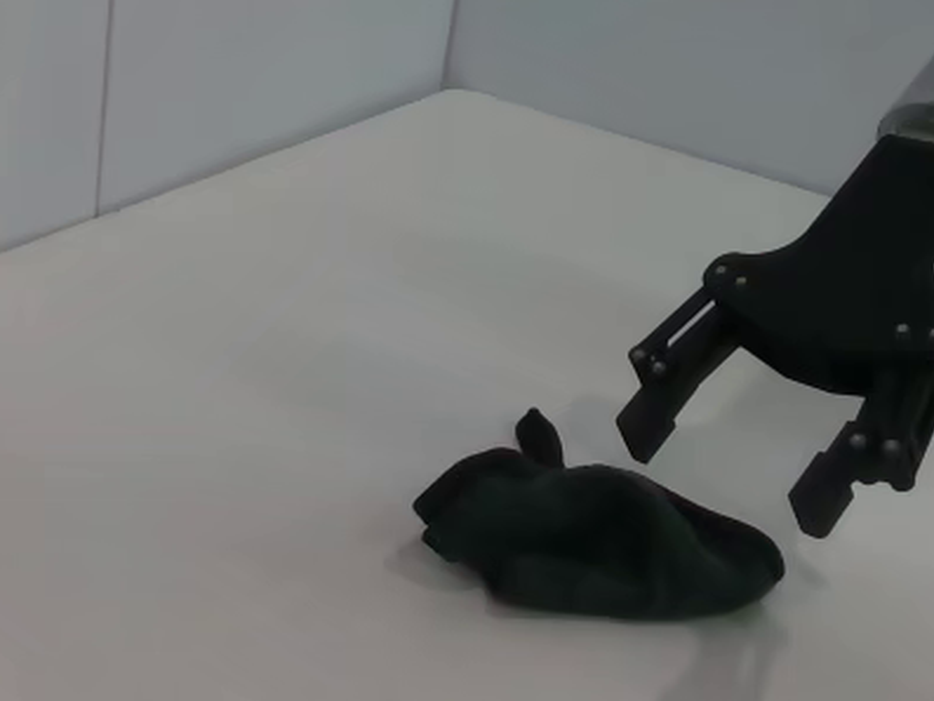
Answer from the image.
Query: In the real world, how wide is the dark crumpled rag in mm? Tell me briefly.
Result: Around 55 mm, I'd say.
Query: Estimate the physical length of the dark crumpled rag from the picture. Give it in mm. Answer in a sentence.
Result: I'd guess 110 mm.
